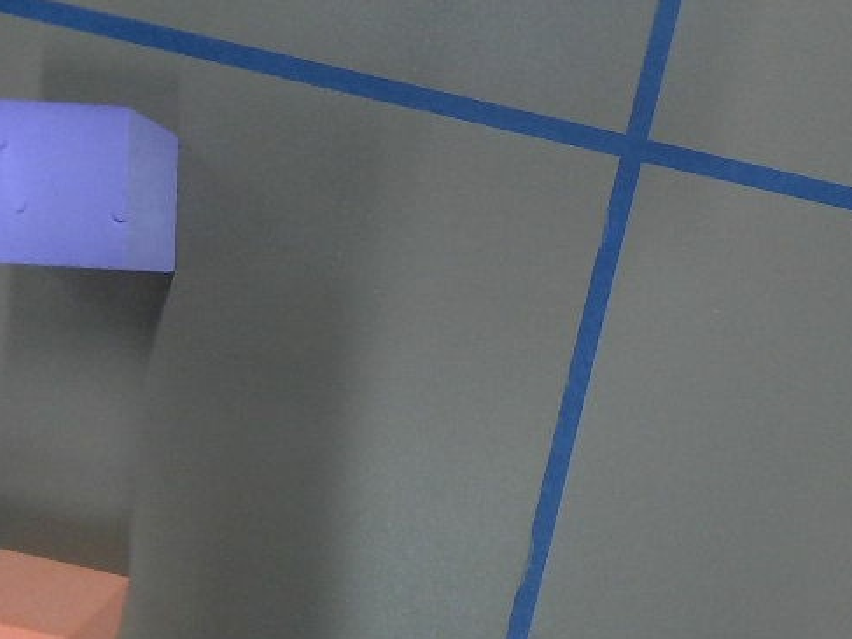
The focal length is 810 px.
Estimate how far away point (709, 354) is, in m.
0.367
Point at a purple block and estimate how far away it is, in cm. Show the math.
Location: (69, 182)
Opposite edges: (66, 265), (74, 104)
Size in pixels = √((74 - 66)² + (265 - 104)²) = 161 px
True size ≈ 5.9 cm
Distance from the camera = focal length · true size / size in pixels = 810 · 5.9 / 161 = 29.7 cm
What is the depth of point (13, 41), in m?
0.356
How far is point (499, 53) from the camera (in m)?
0.359
